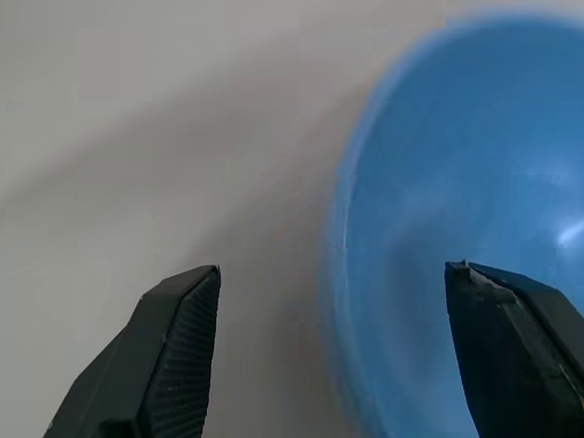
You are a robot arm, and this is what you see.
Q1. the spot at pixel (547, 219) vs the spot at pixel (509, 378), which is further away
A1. spot at pixel (547, 219)

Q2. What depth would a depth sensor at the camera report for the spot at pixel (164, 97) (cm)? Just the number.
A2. 14.5

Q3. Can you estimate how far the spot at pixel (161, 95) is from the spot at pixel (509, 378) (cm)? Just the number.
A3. 12.4

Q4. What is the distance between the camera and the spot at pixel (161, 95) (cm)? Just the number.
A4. 14.4

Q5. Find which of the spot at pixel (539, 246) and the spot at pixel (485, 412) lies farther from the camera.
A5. spot at pixel (539, 246)

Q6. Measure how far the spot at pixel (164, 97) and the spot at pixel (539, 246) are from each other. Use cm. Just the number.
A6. 13.5

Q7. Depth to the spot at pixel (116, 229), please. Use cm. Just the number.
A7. 12.9

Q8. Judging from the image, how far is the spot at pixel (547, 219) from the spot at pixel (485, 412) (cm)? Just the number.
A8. 10.1

